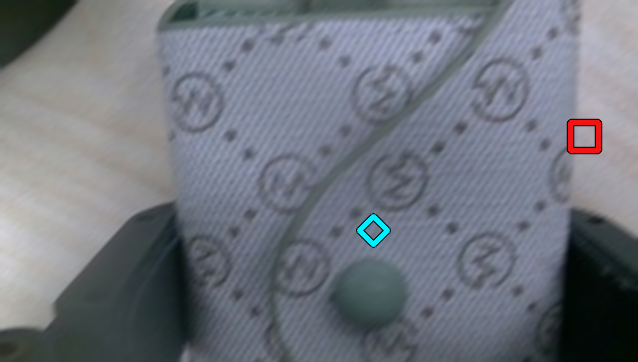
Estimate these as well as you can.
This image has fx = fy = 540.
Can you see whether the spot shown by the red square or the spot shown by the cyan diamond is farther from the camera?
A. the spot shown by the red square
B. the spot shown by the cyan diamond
A. the spot shown by the red square
